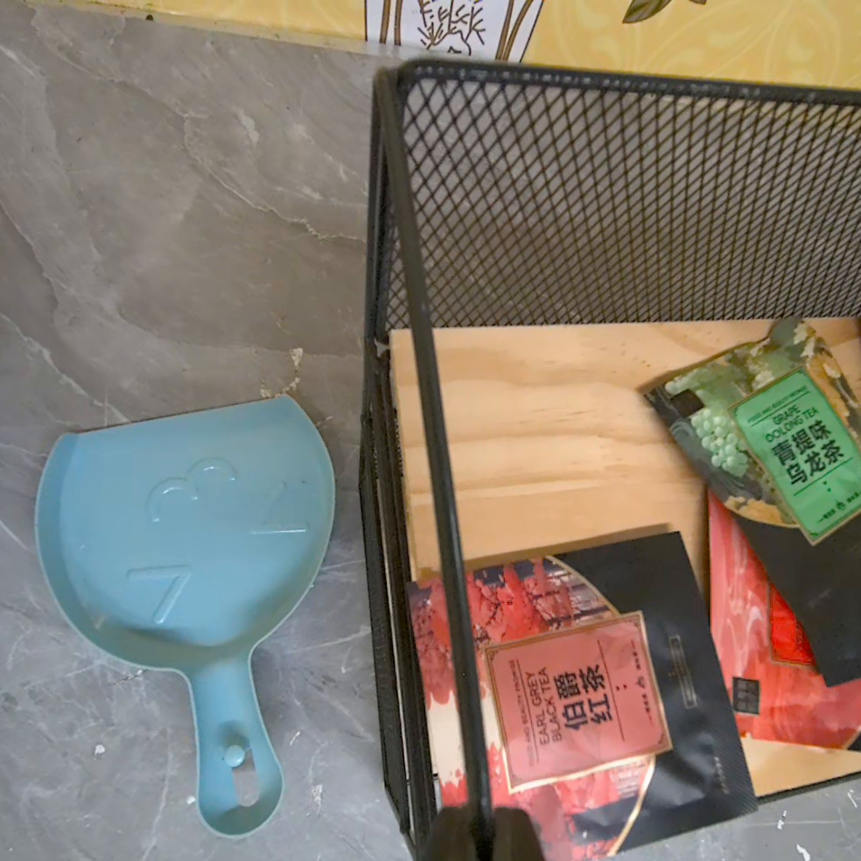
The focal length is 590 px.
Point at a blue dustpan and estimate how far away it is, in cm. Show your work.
Position in the image: (185, 508)
Edges: (168, 417), (242, 834)
Apparent size = √((242 - 168)² + (834 - 417)²) = 424 px
Real size ≈ 20.6 cm
Depth = focal length · real size / apparent size = 590 · 20.6 / 424 = 28.7 cm
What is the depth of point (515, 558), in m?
0.17
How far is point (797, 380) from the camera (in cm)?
19.7
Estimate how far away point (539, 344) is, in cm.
18.9
